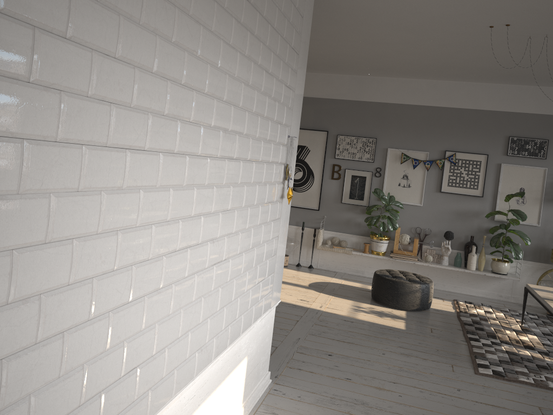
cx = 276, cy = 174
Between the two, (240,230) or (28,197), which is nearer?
(28,197)

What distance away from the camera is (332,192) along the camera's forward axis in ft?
24.1

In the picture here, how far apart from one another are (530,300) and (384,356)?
3552 mm

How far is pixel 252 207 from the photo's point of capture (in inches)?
101

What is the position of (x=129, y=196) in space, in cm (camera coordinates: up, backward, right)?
(-6, -142, -44)

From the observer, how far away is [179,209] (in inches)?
68.5

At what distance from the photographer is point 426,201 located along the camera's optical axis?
6964mm

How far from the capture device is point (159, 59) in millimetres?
1492

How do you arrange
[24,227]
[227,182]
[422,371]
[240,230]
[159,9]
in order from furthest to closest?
1. [422,371]
2. [240,230]
3. [227,182]
4. [159,9]
5. [24,227]

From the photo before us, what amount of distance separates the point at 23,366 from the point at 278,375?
8.90 ft

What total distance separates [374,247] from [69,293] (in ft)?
19.8

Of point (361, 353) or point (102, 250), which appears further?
point (361, 353)

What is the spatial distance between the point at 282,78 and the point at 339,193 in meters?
4.68

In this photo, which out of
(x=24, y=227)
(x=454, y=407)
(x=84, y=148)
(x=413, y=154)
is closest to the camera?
(x=24, y=227)

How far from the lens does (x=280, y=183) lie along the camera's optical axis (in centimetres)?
303

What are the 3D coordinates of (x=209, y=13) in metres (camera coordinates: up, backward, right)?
(0.60, -1.79, -0.25)

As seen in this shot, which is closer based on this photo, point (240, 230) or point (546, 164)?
point (240, 230)

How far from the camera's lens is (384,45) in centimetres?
536

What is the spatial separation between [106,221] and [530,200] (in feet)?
21.6

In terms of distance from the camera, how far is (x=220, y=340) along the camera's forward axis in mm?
2306

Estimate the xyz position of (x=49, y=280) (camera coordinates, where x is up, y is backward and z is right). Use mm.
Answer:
(-253, -1141, -541)

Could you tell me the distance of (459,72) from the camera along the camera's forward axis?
628 cm

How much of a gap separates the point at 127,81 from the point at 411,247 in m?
6.31
